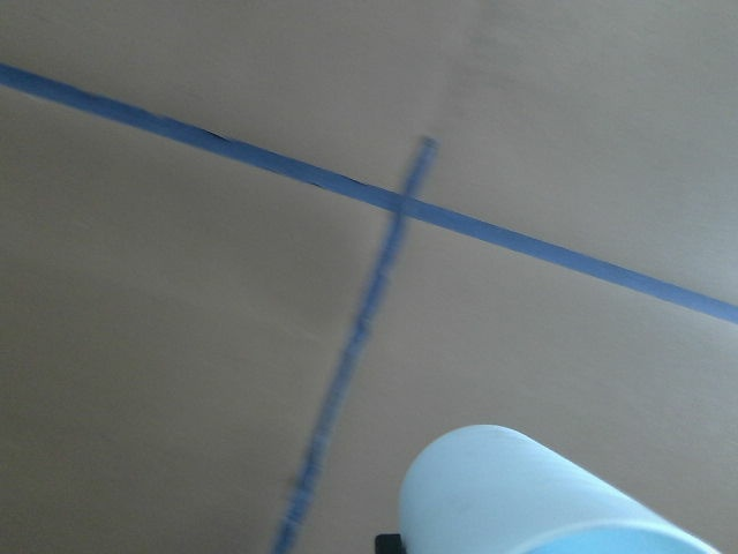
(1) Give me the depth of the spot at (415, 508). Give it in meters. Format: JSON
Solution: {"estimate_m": 0.156}
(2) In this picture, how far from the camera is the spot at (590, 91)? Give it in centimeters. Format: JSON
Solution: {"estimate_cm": 29.8}
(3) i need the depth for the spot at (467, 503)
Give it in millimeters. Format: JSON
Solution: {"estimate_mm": 139}
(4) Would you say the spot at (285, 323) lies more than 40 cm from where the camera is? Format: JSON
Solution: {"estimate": false}
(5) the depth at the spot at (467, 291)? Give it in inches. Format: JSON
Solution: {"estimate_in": 11.6}
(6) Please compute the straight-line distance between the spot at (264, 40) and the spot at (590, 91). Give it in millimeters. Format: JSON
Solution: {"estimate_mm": 179}
